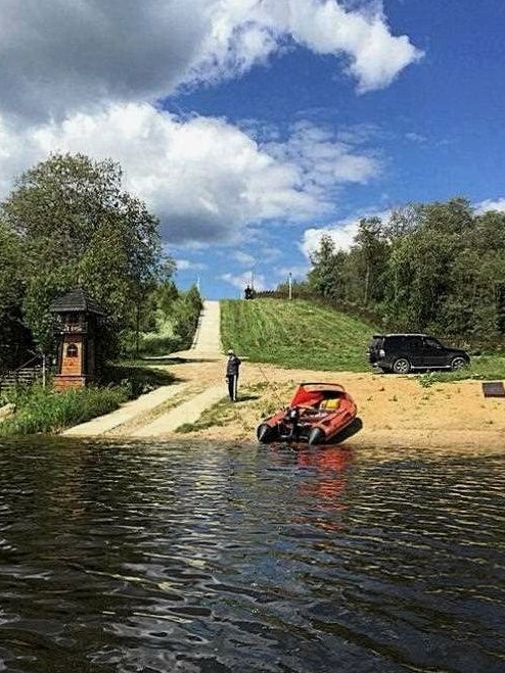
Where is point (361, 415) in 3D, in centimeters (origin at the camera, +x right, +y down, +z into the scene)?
(393, 285, 2401)

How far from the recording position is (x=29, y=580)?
7.12 metres

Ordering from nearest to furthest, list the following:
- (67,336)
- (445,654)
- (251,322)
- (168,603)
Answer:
(445,654) → (168,603) → (67,336) → (251,322)

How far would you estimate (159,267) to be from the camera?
155 ft

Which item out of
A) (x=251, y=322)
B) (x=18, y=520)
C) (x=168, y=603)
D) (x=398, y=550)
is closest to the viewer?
(x=168, y=603)

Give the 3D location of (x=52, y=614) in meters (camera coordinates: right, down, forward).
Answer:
(-1.85, 2.58, 6.14)

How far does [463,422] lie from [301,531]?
14.7m

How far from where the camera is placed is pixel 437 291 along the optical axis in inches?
2333

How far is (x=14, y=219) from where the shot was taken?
45.5 m

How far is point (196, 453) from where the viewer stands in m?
18.6

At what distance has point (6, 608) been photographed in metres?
6.32

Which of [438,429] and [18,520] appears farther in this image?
[438,429]

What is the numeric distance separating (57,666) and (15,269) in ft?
103

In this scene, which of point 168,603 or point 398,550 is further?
point 398,550

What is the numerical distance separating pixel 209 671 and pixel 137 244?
140 ft

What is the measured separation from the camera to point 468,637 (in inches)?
223

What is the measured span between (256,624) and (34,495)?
7240mm

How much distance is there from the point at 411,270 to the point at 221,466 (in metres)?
46.4

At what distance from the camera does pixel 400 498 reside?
1187cm

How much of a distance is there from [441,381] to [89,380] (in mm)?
15223

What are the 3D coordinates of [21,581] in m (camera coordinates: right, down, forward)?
(-2.46, 2.62, 7.08)

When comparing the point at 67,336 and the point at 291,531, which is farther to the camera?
the point at 67,336

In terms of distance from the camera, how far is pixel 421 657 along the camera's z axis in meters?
5.29
